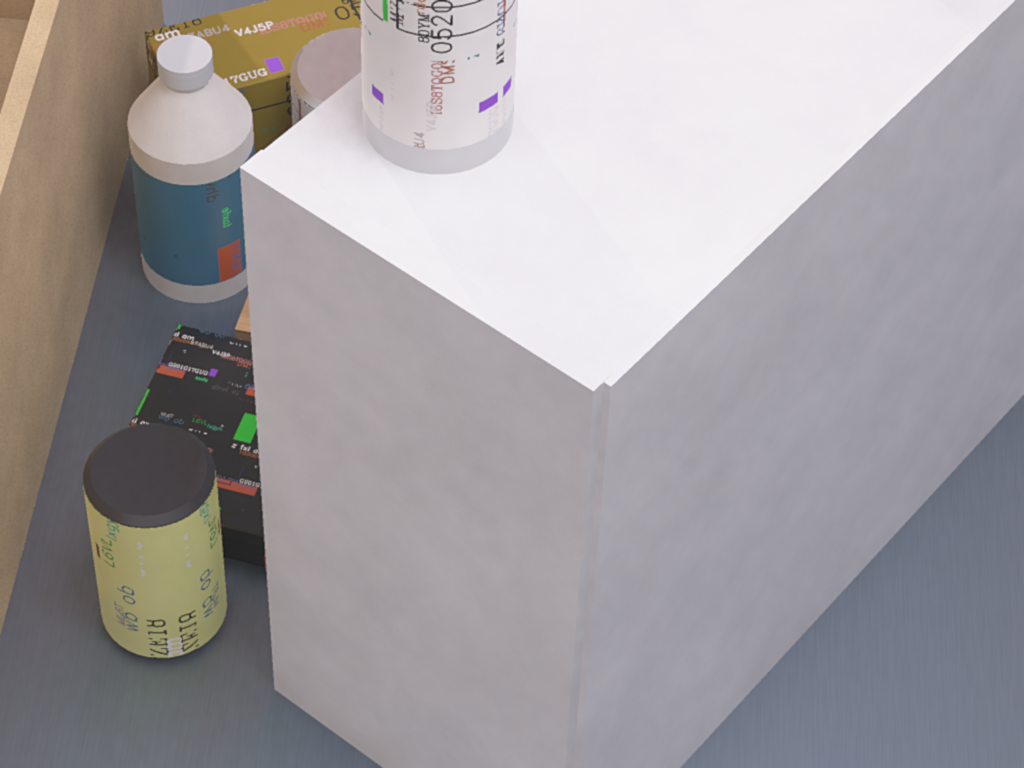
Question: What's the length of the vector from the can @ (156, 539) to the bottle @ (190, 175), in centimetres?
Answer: 25 cm

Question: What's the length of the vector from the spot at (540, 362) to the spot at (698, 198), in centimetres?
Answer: 11 cm

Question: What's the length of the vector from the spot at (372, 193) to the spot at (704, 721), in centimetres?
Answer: 40 cm

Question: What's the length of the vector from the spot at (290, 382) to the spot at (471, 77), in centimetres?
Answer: 19 cm

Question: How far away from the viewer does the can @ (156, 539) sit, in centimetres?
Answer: 143 cm

